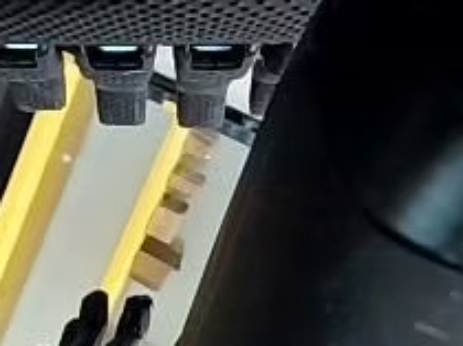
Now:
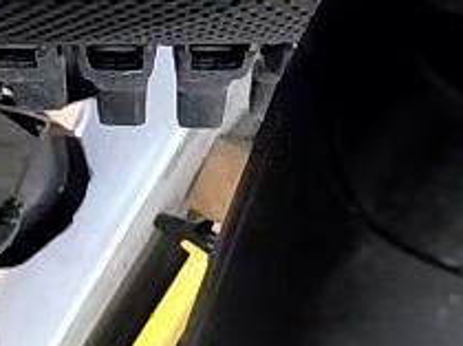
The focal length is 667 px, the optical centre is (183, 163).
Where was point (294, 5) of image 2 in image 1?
on the gripper
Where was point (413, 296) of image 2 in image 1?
on the gripper
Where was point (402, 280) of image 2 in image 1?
on the gripper
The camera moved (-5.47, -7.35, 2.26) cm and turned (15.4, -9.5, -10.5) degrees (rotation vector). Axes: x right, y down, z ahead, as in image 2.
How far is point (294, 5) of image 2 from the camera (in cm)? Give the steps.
Same point in image 1: it moves with the camera, so can't triangulate
Depth by eye ~ 7.6 cm
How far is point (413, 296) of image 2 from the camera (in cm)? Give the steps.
Same point in image 1: it moves with the camera, so can't triangulate
Depth by eye ~ 6.0 cm
